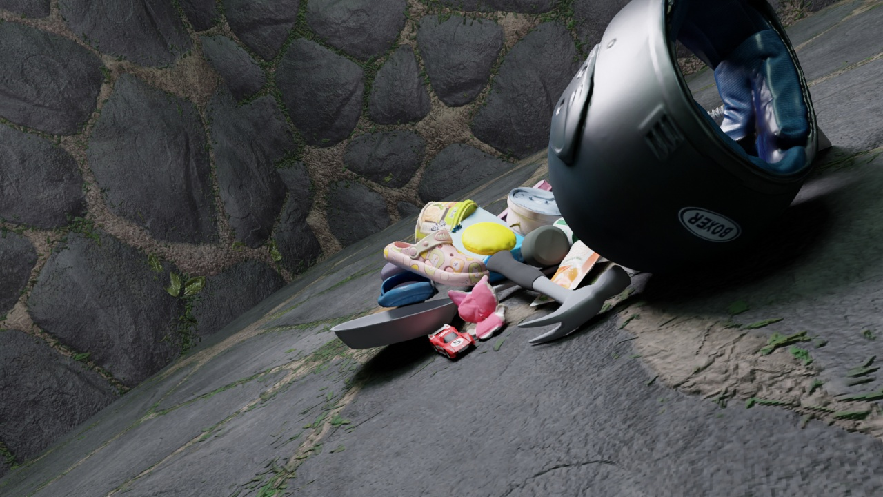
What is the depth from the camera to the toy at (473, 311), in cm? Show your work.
Opposite edges: (458, 290), (484, 339)
Actual size parallel to the image plane ≈ 7.6 cm
Size in the image = √((484 - 458)² + (339 - 290)²) = 55 px
Focal length ≈ 630 px
Depth = focal length · actual size / size in the image = 630 · 7.6 / 55 = 87.1 cm
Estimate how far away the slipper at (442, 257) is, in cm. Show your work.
Opposite edges: (391, 243), (480, 279)
Actual size parallel to the image plane ≈ 15.9 cm
Size in the image = √((480 - 391)² + (279 - 243)²) = 96 px
Depth = focal length · actual size / size in the image = 630 · 15.9 / 96 = 104.3 cm
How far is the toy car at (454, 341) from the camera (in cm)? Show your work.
Opposite edges: (438, 352), (467, 332)
Actual size parallel to the image plane ≈ 4.7 cm
Size in the image = √((467 - 438)² + (352 - 332)²) = 35 px
Depth = focal length · actual size / size in the image = 630 · 4.7 / 35 = 84.6 cm
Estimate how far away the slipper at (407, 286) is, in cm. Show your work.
Opposite edges: (377, 301), (437, 289)
Actual size parallel to the image plane ≈ 10.5 cm
Size in the image = √((437 - 377)² + (301 - 289)²) = 61 px
Depth = focal length · actual size / size in the image = 630 · 10.5 / 61 = 108.4 cm
